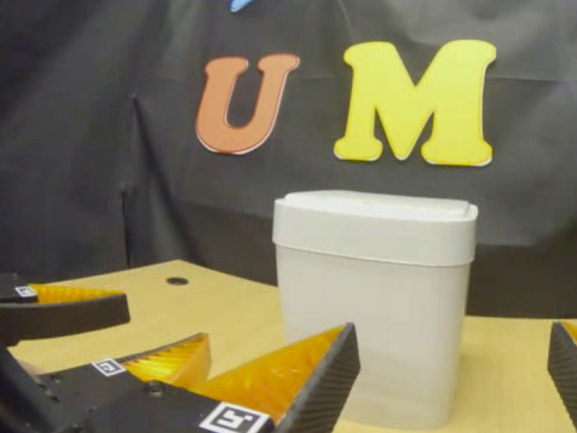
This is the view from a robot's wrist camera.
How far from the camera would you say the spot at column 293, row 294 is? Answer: Approx. 397 millimetres
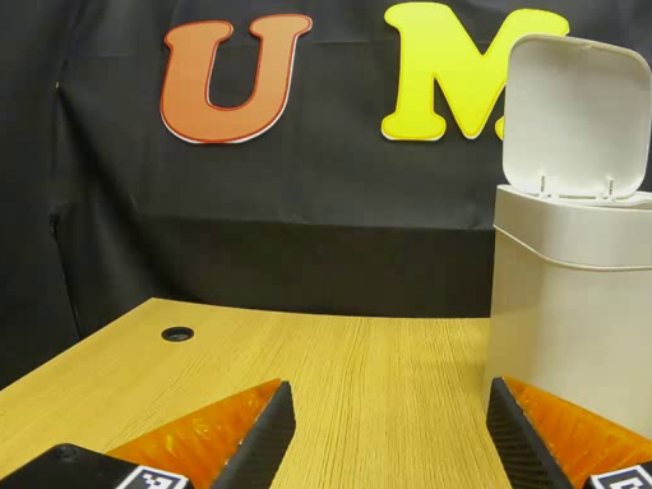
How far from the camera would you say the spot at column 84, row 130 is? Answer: Approx. 684 millimetres
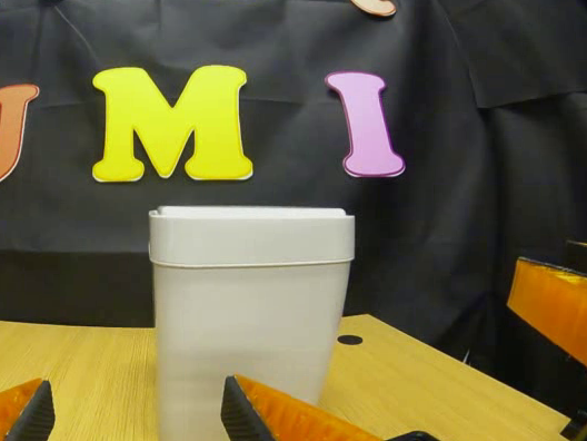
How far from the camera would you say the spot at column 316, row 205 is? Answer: Approx. 816 millimetres
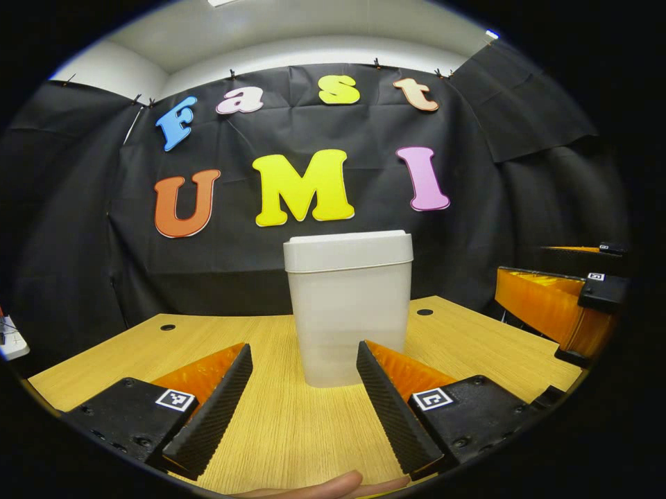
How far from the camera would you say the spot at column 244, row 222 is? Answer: Approx. 711 millimetres
